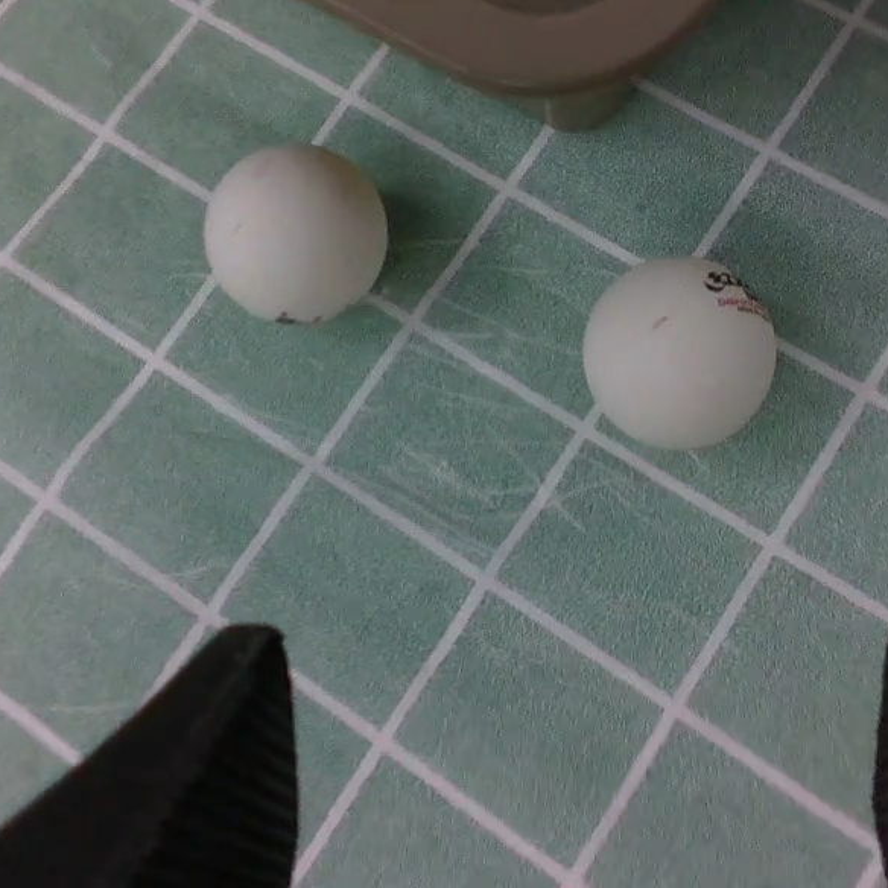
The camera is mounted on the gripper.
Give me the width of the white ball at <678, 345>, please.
About 3.5cm

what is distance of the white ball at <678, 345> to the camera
About 24.5cm

